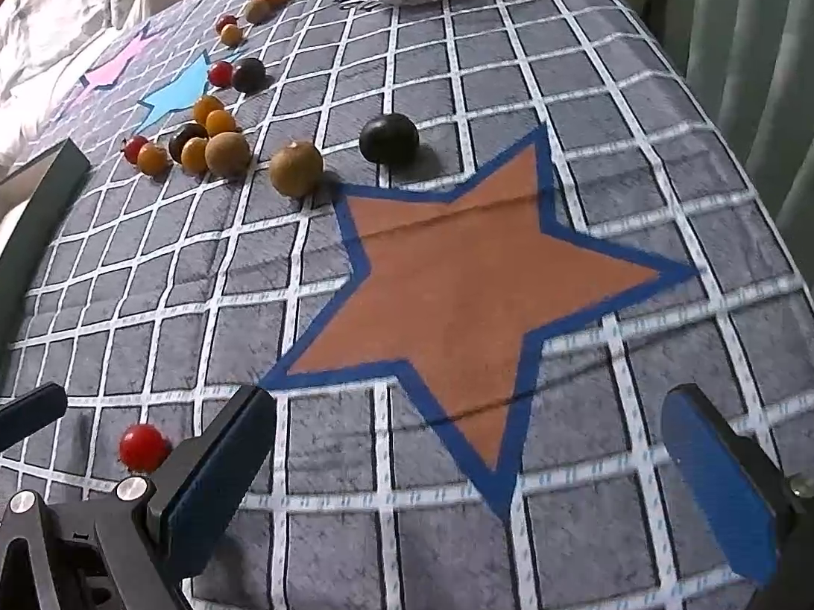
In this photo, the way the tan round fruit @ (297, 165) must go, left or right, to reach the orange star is right.
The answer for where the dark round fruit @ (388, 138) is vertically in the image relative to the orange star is up.
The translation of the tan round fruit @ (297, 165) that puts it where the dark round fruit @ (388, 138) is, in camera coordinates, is 4 centimeters to the right, 1 centimeter up and 0 centimeters back.
